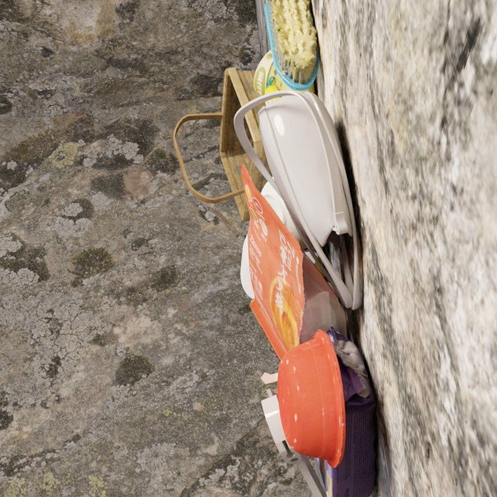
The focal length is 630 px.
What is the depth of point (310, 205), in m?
0.60
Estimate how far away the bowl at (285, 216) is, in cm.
81.9
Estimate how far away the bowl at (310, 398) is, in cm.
61.0
